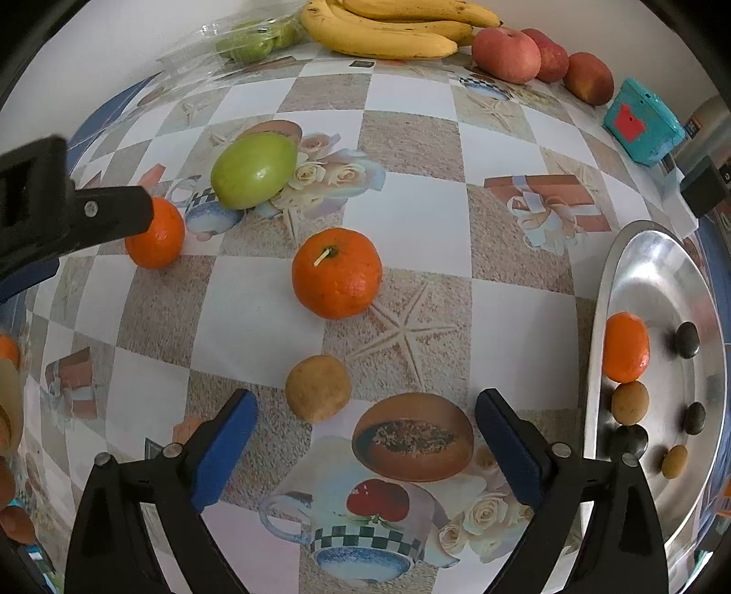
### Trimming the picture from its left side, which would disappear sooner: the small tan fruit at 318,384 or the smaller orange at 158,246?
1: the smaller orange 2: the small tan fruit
1

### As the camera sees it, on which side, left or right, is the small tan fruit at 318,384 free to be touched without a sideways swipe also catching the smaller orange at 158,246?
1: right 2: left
1

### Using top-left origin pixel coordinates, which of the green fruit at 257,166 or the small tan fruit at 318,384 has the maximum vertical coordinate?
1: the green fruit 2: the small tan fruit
2

